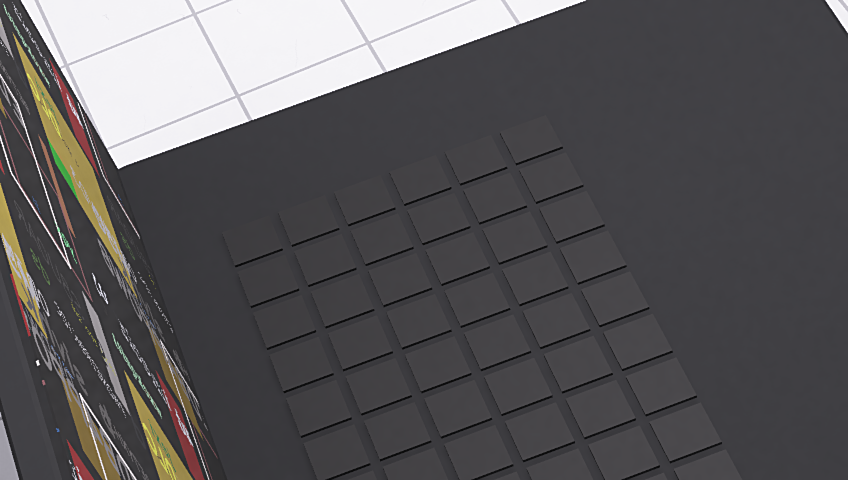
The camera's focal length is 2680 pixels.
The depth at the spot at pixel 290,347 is 81.7cm.
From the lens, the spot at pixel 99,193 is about 79.5cm away.
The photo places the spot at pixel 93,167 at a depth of 81.1cm.
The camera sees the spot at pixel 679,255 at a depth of 81.5cm.
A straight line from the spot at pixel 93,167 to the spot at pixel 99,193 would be 1.9cm long.
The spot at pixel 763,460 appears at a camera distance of 75.7cm.
